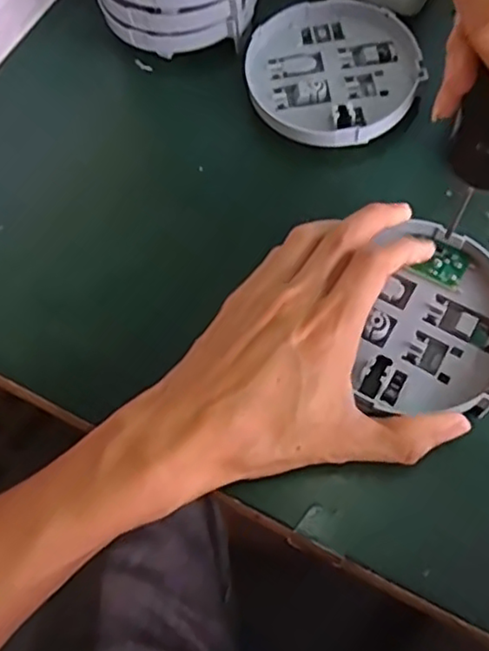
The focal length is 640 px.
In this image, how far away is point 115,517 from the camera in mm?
283

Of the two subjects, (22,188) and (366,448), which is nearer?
(366,448)

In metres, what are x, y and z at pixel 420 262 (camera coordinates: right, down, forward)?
(0.091, -0.033, 0.328)

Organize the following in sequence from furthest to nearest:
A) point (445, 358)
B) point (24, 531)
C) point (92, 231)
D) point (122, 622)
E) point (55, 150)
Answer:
point (92, 231)
point (55, 150)
point (122, 622)
point (445, 358)
point (24, 531)

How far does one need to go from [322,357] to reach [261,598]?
0.484m

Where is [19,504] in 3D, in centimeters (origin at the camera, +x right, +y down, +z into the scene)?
(-10.0, 7.9, 29.5)

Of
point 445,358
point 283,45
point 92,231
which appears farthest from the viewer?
point 92,231

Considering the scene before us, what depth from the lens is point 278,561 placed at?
2.299 ft

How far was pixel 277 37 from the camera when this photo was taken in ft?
1.313

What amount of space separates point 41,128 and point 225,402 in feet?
1.115

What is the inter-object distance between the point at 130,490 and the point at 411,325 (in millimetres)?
157

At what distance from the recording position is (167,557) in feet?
1.718

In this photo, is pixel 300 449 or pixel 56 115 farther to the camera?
pixel 56 115

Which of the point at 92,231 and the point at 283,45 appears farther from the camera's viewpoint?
the point at 92,231

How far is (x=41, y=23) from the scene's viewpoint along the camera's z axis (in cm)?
43.7

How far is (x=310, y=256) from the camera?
12.23 inches

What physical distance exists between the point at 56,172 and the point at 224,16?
242mm

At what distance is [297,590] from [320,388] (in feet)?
1.516

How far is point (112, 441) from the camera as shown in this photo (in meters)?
0.292

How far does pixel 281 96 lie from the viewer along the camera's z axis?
1.263ft

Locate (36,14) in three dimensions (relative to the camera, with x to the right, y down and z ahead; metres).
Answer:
(-0.143, -0.213, 0.426)

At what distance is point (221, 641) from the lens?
0.507 meters

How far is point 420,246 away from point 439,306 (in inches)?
1.31
